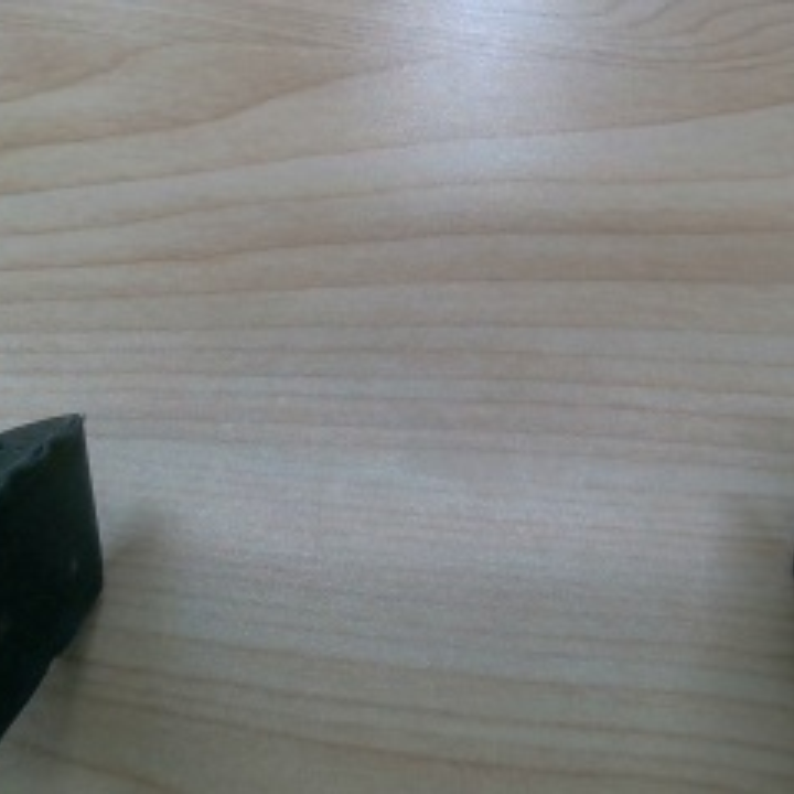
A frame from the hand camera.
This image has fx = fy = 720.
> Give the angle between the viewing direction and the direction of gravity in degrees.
26°.
